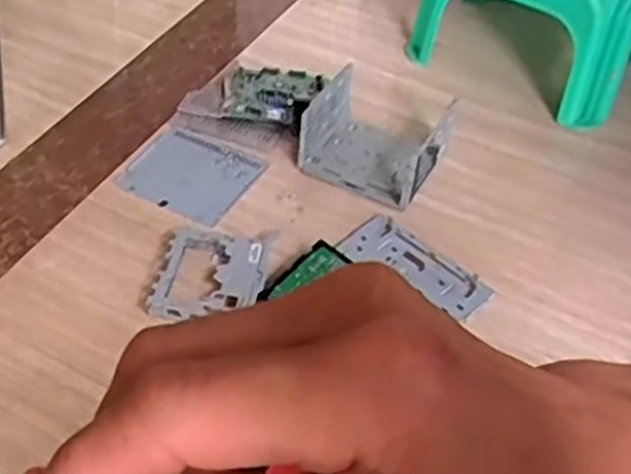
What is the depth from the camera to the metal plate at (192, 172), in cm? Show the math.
Edge pixels: (117, 181), (266, 166)
True size across the view ≈ 21.8 cm
Apparent size = √((266 - 117)² + (181 - 166)²) = 150 px
Focal length ≈ 760 px
Distance from the camera = focal length · true size / apparent size = 760 · 21.8 / 150 = 110.5 cm
